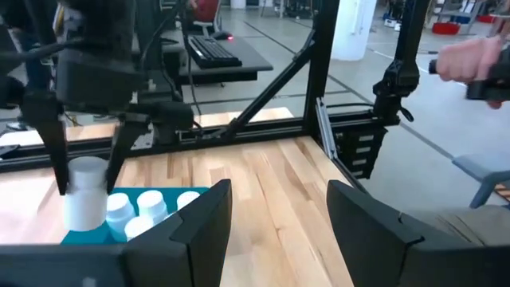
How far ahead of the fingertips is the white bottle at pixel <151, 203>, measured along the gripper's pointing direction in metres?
Looks like 0.226 metres.
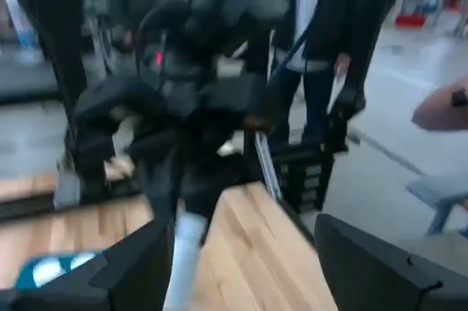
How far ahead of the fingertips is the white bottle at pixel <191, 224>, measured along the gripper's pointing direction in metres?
Looks like 0.143 metres.
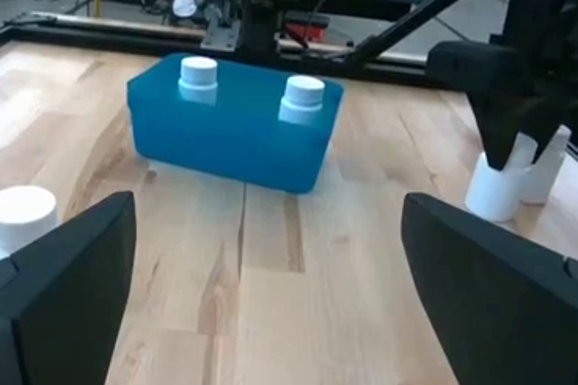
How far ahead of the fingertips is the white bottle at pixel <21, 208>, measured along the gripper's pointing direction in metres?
Looks like 0.156 metres.
